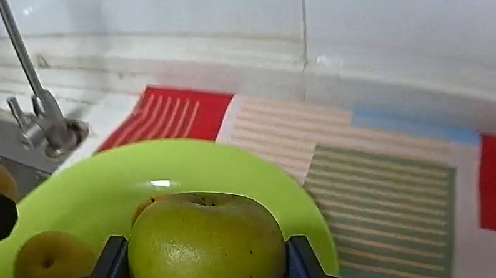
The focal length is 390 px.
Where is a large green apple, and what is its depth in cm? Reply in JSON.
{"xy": [206, 256], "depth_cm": 10.0}
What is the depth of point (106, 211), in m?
0.26
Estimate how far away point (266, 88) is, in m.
0.32
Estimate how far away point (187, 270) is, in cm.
10.1
